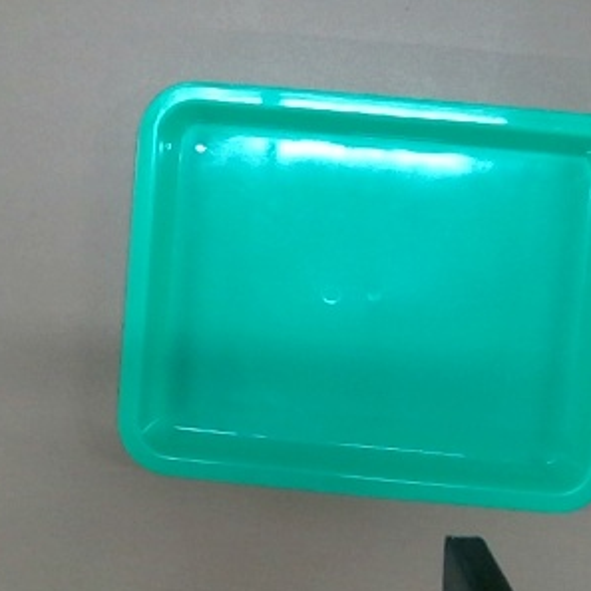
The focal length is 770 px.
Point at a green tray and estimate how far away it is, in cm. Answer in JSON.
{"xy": [383, 287], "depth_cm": 53.4}
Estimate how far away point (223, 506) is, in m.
0.55
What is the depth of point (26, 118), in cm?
53.5
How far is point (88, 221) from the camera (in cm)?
53.9
